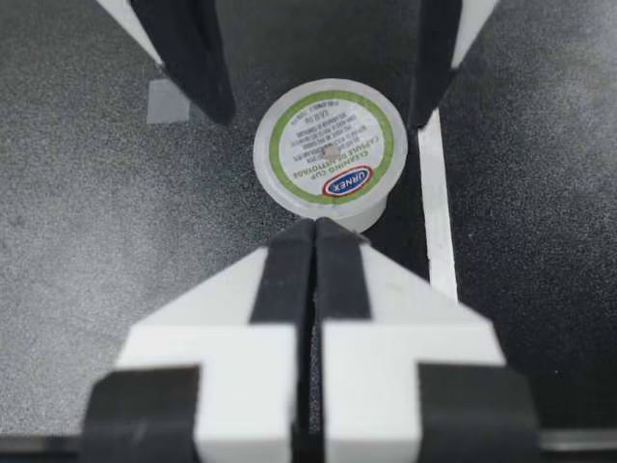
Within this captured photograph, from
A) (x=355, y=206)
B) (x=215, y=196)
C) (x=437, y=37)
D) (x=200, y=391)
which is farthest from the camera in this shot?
(x=215, y=196)

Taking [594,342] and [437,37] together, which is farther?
[594,342]

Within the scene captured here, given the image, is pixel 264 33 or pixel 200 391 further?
pixel 264 33

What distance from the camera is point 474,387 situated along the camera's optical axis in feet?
0.20

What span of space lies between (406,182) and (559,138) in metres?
0.06

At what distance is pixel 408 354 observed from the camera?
2.63 inches

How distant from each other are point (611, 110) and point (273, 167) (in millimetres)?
138

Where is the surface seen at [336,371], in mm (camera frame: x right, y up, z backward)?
(3, -14, -65)

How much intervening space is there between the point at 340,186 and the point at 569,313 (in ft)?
0.32

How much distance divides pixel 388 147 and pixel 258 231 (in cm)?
7.3

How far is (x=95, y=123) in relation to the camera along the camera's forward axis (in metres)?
0.26

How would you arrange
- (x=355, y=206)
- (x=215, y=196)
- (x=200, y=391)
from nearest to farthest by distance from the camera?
1. (x=200, y=391)
2. (x=355, y=206)
3. (x=215, y=196)

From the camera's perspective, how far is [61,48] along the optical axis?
27.9 centimetres

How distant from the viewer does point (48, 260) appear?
24.5 centimetres

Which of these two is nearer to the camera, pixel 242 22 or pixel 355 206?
pixel 355 206

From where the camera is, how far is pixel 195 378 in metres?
0.06

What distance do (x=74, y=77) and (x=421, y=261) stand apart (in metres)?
0.17

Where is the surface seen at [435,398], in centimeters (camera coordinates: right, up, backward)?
(1.3, -1.6, -6.1)

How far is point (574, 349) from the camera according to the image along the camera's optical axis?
0.687 ft

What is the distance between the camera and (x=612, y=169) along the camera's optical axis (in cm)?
22.8

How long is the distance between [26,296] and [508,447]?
0.22m

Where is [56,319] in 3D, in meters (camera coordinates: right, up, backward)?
(-0.096, -0.031, -0.236)

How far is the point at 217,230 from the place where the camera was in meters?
0.24
